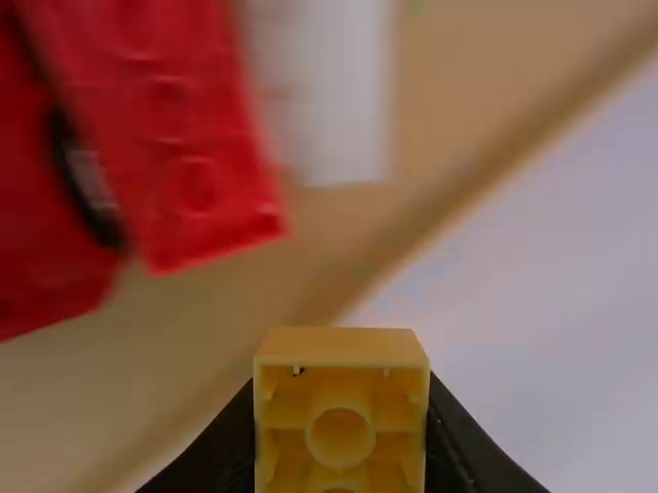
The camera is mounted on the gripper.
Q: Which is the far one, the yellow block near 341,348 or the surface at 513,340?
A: It's the surface at 513,340.
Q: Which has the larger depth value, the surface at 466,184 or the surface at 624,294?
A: That would be the surface at 624,294.
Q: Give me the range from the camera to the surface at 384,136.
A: Depth: 106 mm.
